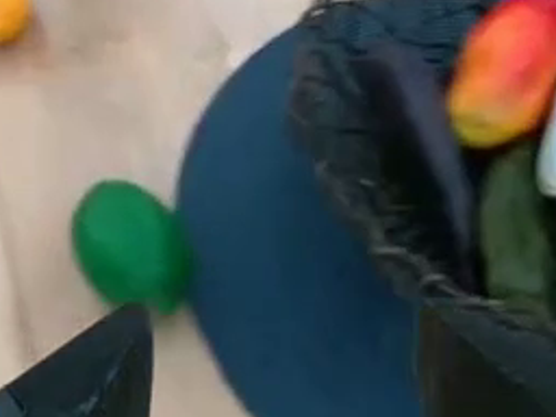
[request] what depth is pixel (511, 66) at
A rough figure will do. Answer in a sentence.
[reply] From the lens, pixel (511, 66) is about 17 inches away.
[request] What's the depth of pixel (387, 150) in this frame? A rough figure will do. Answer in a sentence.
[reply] Pixel (387, 150) has a depth from the camera of 17 inches.
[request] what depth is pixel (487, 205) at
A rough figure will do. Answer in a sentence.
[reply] Relative to the camera, pixel (487, 205) sits at a depth of 16 inches.
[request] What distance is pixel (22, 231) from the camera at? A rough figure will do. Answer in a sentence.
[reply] The range from the camera to pixel (22, 231) is 18 inches.
